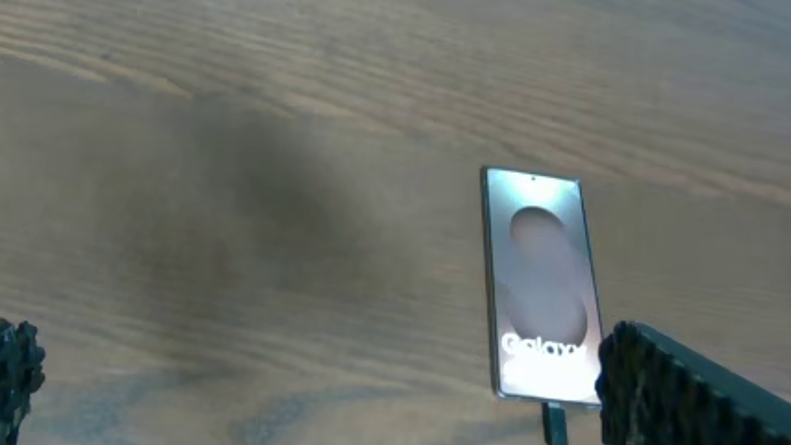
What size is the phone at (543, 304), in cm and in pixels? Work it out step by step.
Actual size ≈ 15.6 cm
Opposite edges: (537, 176), (549, 400)
Apparent size = √((549 − 537)² + (400 − 176)²) = 224 px
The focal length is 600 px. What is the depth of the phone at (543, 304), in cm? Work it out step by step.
Distance from the camera = focal length × actual size / apparent size = 600 × 15.6 / 224 = 41.8 cm
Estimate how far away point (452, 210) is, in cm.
43.1
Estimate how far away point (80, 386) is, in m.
0.327
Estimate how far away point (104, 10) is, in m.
0.455
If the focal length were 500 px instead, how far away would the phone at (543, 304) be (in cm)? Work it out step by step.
Distance from the camera = focal length × actual size / apparent size = 500 × 15.6 / 224 = 34.8 cm
